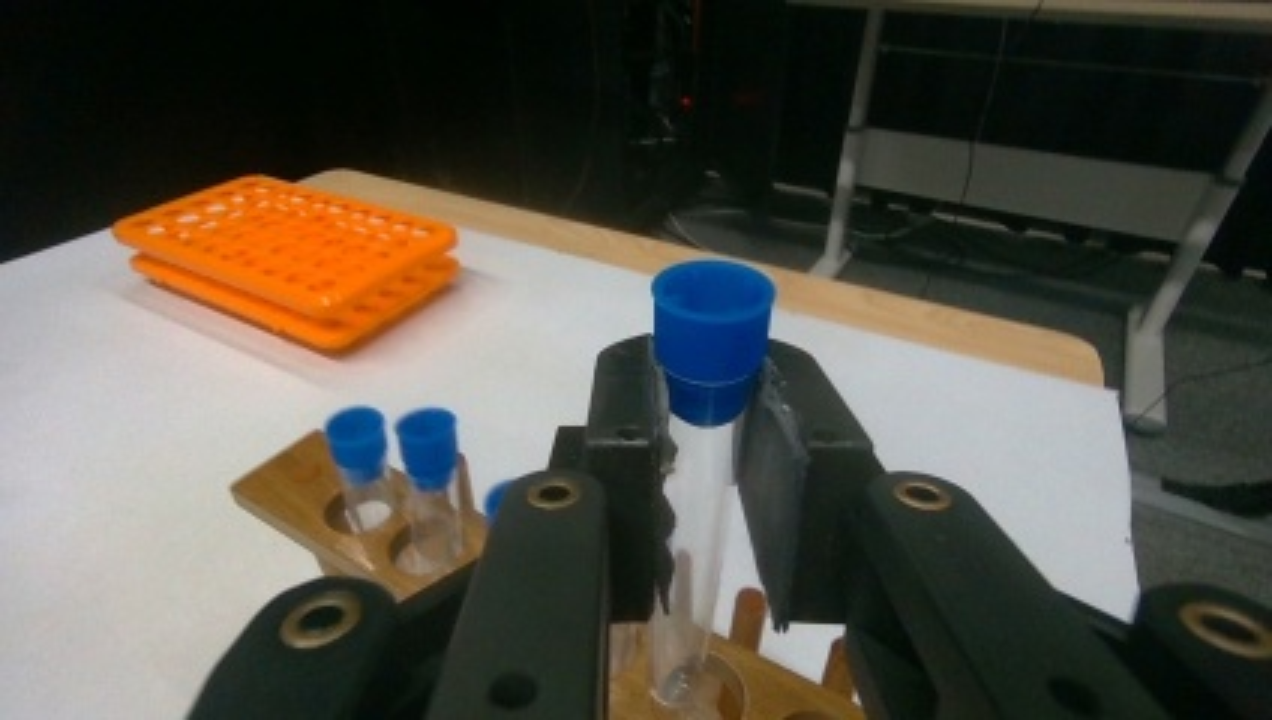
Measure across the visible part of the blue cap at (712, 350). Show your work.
Actual size ≈ 2.0 cm
Edges: (712, 262), (712, 424)
Size in pixels = 424 − 262 = 162 px
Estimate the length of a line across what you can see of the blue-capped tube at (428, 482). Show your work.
Actual size ≈ 4.7 cm
Edges: (427, 409), (431, 571)
Size in pixels = √((431 − 427)² + (571 − 409)²) = 162 px
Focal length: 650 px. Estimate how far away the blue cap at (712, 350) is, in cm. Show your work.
Distance = focal length × actual size ÷ size in pixels = 650 × 2.0 ÷ 162 = 8.0 cm
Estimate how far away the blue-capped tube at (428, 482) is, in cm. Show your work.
Distance = focal length × actual size ÷ size in pixels = 650 × 4.7 ÷ 162 = 18.9 cm
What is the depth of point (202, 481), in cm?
33.3
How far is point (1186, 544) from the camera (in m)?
1.04
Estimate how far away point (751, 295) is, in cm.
7.7
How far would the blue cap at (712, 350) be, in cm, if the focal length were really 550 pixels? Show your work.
Distance = focal length × actual size ÷ size in pixels = 550 × 2.0 ÷ 162 = 6.8 cm
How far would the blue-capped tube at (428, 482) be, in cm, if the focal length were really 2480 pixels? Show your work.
Distance = focal length × actual size ÷ size in pixels = 2480 × 4.7 ÷ 162 = 72.0 cm
